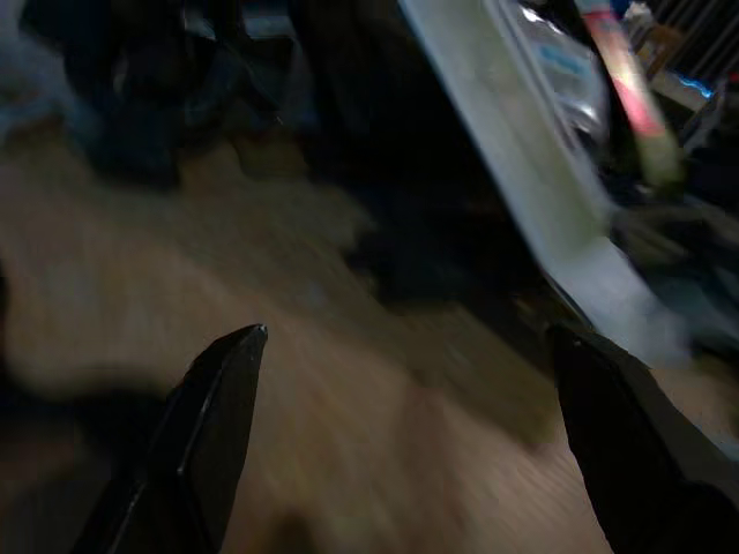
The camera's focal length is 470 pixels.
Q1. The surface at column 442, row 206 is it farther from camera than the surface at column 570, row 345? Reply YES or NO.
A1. YES

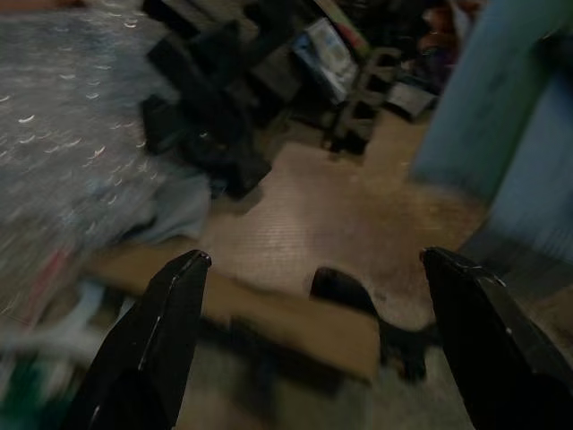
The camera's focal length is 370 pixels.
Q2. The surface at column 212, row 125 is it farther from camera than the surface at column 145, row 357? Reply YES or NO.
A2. YES

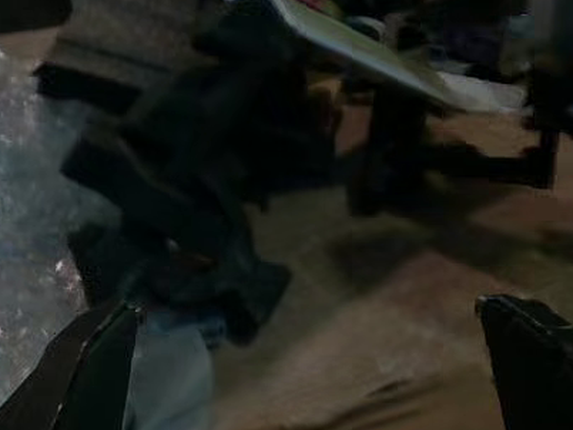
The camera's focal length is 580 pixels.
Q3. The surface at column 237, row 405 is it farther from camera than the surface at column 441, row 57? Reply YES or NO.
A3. NO

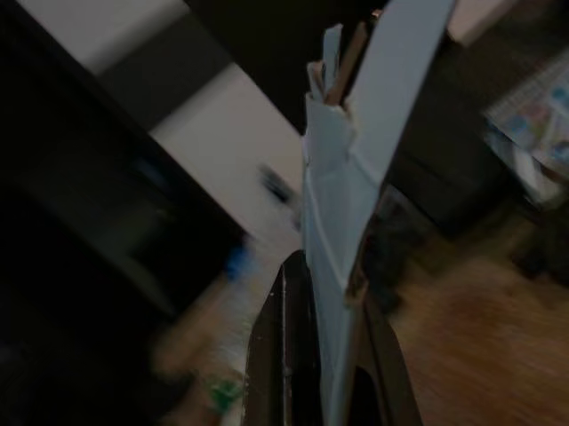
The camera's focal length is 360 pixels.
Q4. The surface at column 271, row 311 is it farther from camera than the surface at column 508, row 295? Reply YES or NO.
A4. NO

